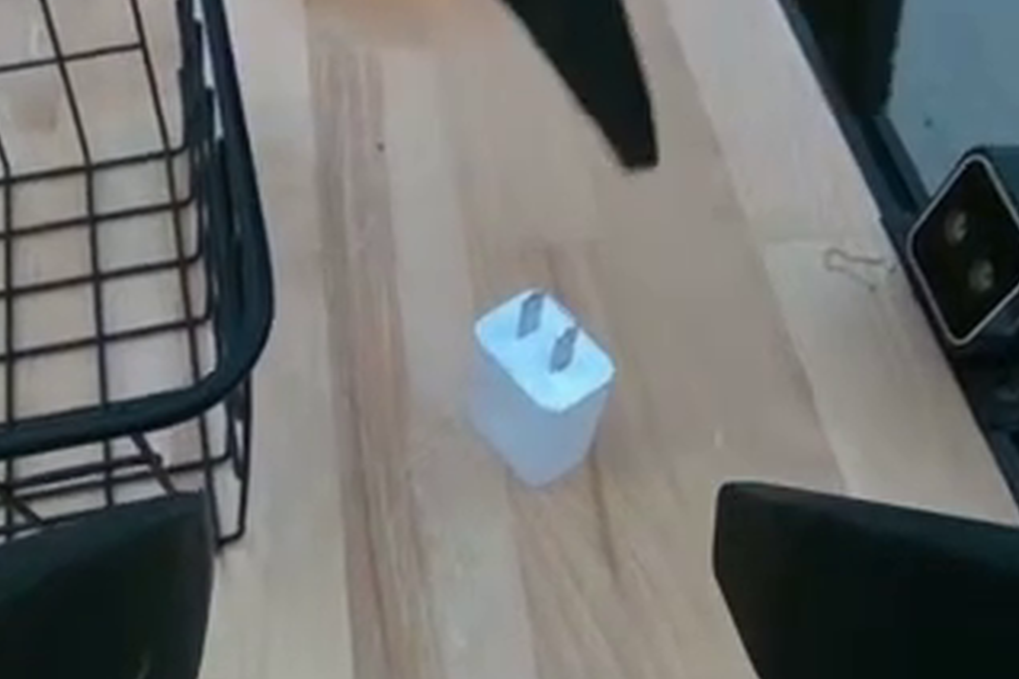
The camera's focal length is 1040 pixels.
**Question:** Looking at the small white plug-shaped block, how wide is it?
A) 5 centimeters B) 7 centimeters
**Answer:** A

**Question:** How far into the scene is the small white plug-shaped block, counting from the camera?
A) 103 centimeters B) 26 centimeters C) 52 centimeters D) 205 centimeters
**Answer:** B

